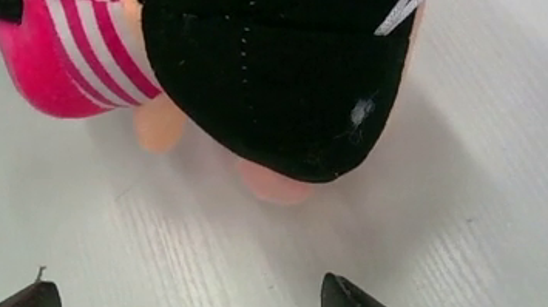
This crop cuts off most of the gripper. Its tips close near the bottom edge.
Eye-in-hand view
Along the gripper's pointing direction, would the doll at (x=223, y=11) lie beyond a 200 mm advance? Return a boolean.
false
